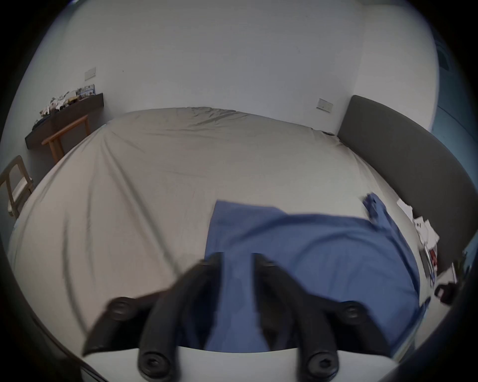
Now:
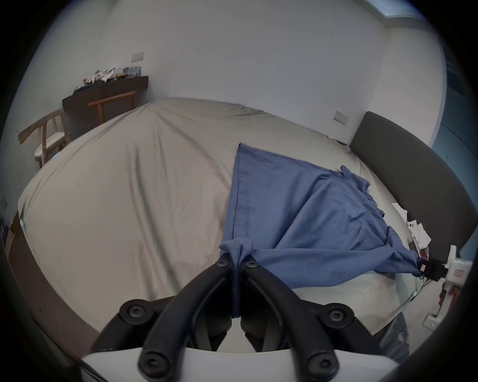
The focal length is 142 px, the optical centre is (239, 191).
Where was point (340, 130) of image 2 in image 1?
[325, 119]
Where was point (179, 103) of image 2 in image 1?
[133, 120]
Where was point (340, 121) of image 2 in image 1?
[324, 110]
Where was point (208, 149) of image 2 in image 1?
[148, 207]
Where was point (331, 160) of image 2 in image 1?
[327, 167]
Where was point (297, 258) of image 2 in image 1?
out of view
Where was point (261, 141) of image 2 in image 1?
[232, 163]
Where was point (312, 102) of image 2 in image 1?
[291, 92]
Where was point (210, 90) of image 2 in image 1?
[170, 96]
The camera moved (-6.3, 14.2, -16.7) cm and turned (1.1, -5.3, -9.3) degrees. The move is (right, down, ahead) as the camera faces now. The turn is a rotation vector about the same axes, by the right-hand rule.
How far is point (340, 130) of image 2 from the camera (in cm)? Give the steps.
Same point in image 1: (325, 119)
Lens distortion: too large to triangulate
Depth by eye: about 116.5 cm
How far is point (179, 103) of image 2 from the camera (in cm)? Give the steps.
Same point in image 1: (133, 120)
Lens distortion: too large to triangulate
Depth by eye: about 88.8 cm
